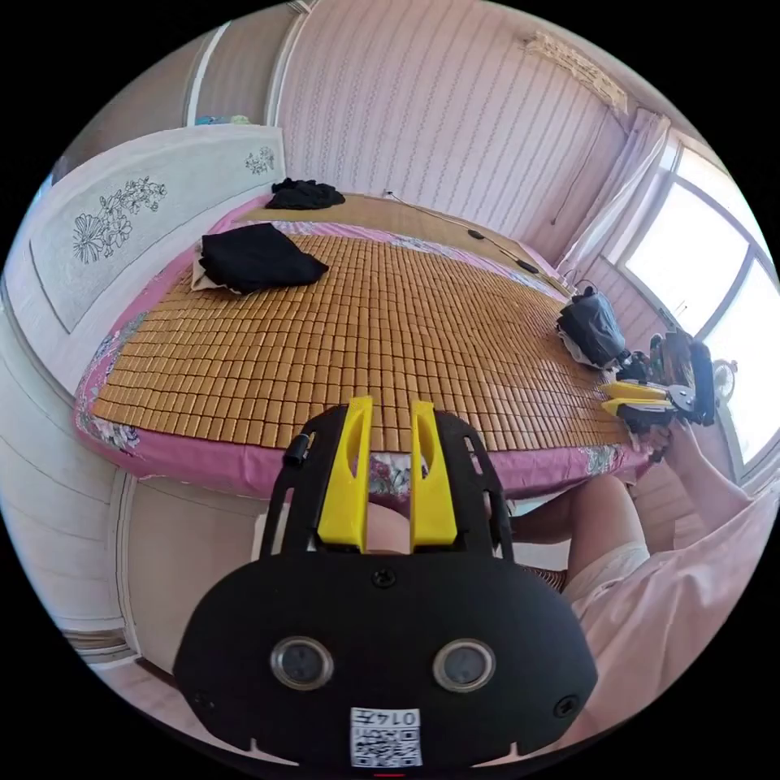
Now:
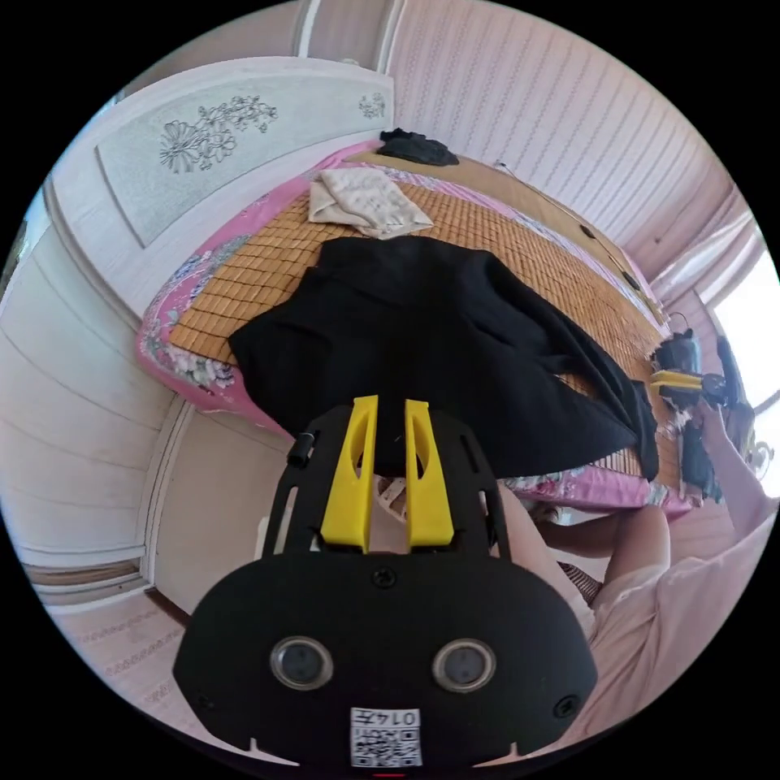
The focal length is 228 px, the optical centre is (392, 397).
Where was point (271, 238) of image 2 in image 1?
[163, 312]
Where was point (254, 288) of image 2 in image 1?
[150, 360]
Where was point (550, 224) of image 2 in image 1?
[431, 237]
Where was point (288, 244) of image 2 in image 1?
[174, 316]
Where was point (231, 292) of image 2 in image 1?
[133, 365]
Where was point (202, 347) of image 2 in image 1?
[115, 415]
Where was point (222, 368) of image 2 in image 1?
[129, 430]
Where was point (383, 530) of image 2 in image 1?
hidden
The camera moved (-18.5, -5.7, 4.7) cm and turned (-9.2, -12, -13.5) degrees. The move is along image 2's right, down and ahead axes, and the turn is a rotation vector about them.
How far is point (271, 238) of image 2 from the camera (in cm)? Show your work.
Match in image 1: (163, 312)
Lens distortion: too large to triangulate
Depth by eye ≈ 47.8 cm
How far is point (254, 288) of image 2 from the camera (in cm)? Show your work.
Match in image 1: (150, 360)
Lens distortion: too large to triangulate
Depth by eye ≈ 41.2 cm
